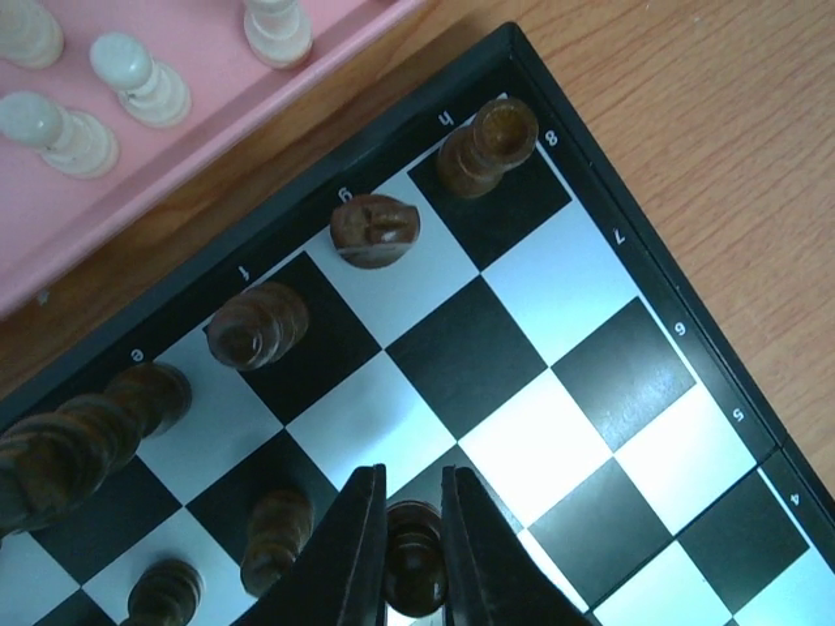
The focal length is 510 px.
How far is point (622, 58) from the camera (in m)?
0.15
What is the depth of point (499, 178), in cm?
12.1
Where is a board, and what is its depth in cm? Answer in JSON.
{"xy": [538, 348], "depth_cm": 13.5}
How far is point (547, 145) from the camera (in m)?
0.13
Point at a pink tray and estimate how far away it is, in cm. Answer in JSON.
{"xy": [56, 218], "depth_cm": 13.0}
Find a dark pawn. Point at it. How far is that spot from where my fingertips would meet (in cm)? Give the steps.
Where the fingertips would meet: pixel (416, 499), depth ≈ 9.5 cm
Dark pawn: pixel (485, 149), depth ≈ 9.9 cm
Forward = object depth − fingertip depth = 9.9 − 9.5 = 0.4 cm
Right of the fingertips ≈ 1.4 cm
Down from the fingertips ≈ -6.7 cm
Total distance = √(forward² + right² + down²) = √(0.4² + 1.4² + (-6.7)²) = 6.9 cm
